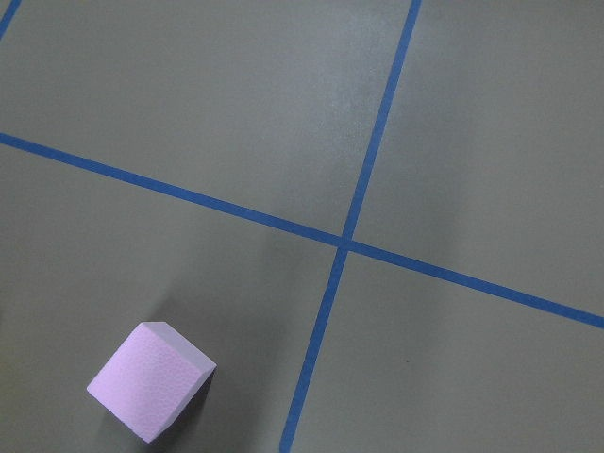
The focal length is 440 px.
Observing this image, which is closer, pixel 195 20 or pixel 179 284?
pixel 179 284

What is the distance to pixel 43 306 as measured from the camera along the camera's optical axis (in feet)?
1.269

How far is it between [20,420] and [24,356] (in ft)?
0.172

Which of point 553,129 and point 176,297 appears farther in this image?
point 553,129

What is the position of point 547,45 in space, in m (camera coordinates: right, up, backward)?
(0.256, 0.187, -0.453)

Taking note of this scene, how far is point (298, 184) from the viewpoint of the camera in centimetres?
41.6

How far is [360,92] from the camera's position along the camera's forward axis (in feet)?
1.436

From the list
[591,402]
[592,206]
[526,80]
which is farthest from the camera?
[526,80]

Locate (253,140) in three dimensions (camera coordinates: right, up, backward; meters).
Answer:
(-0.048, 0.083, -0.425)

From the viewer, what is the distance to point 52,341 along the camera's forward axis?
380mm

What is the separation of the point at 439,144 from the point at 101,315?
1.158ft

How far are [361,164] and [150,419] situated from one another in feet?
0.920

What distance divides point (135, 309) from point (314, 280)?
0.162 meters

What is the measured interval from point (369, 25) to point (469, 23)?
0.106 metres

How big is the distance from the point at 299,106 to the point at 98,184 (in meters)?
0.207

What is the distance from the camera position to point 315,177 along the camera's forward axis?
41.7cm

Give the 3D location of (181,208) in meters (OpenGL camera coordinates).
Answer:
(-0.113, 0.016, -0.409)

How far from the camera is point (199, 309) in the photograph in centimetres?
38.9

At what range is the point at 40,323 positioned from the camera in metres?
0.383

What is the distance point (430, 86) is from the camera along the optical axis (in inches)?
17.34

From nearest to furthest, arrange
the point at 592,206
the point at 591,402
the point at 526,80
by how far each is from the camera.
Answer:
the point at 591,402, the point at 592,206, the point at 526,80

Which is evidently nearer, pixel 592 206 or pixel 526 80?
pixel 592 206

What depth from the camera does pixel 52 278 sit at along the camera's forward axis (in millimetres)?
392
